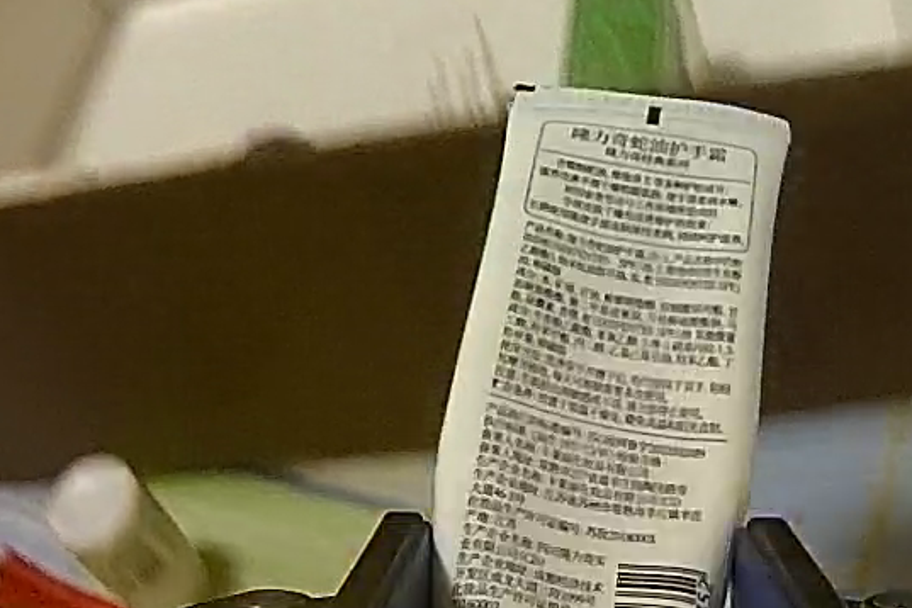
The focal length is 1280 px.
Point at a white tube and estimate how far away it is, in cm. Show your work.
Position in the image: (602, 413)
Edges: (438, 478), (737, 520)
Apparent size = √((737 - 438)² + (520 - 478)²) = 302 px
True size ≈ 3.0 cm
Distance from the camera = focal length × true size / apparent size = 1280 × 3.0 / 302 = 12.7 cm
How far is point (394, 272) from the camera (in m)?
0.276
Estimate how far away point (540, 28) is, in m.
0.445
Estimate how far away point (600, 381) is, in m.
0.129
